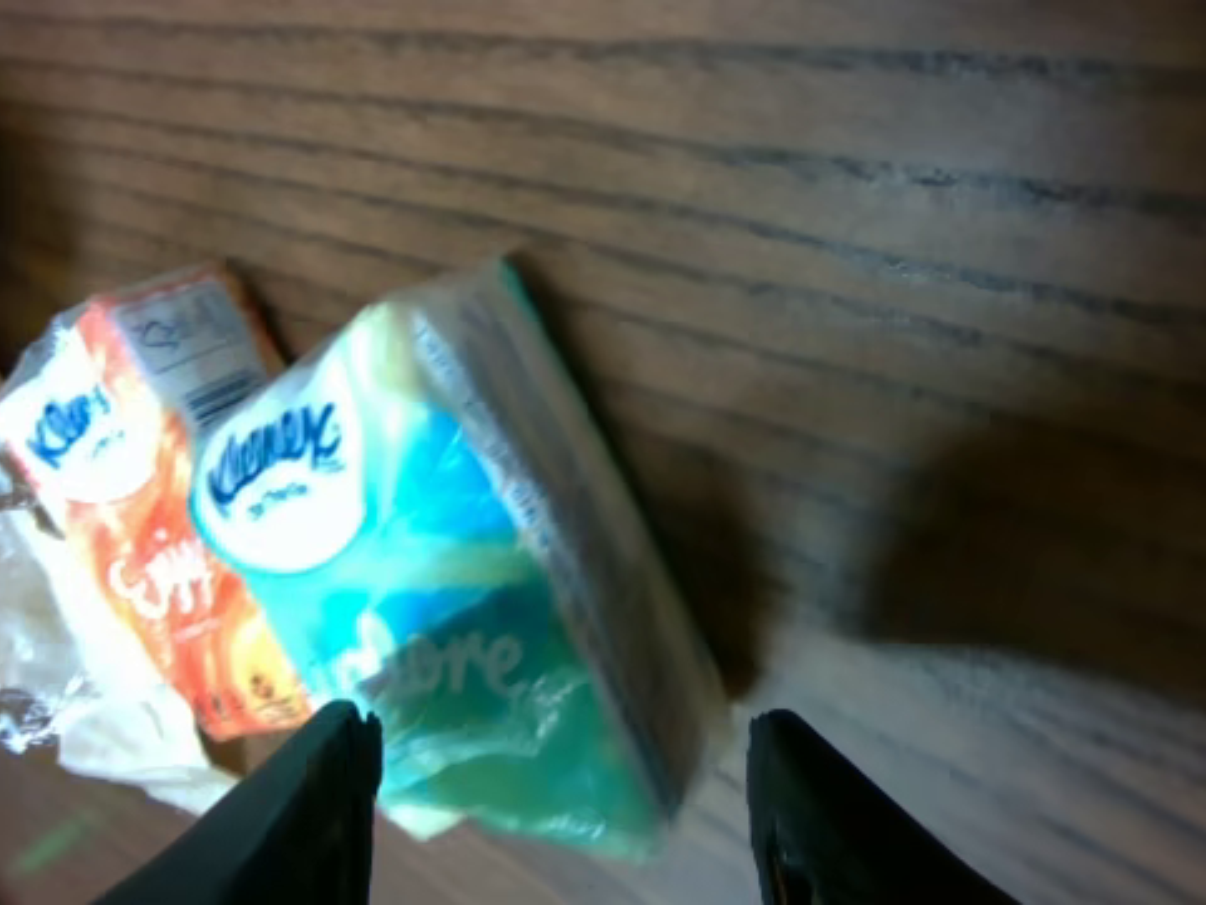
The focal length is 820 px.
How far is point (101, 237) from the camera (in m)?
0.157
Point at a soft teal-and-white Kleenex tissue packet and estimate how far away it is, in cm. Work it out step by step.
Location: (418, 514)
Edge pixels: (325, 344), (597, 849)
Size in the image = sqrt((597 - 325)**2 + (849 - 344)**2) = 574 px
Real size ~ 6.9 cm
Depth = focal length * real size / size in the image = 820 * 6.9 / 574 = 9.9 cm
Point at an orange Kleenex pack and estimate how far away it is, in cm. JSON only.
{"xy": [144, 365], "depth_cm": 12.2}
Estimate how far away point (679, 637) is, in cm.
10.9
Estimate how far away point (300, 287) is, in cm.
13.3
